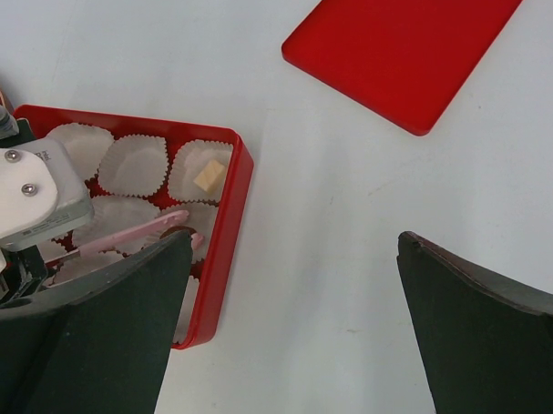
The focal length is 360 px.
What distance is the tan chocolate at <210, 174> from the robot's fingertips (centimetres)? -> The gap is 24.2 cm.
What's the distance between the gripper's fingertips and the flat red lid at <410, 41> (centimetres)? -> roughly 35.6 cm
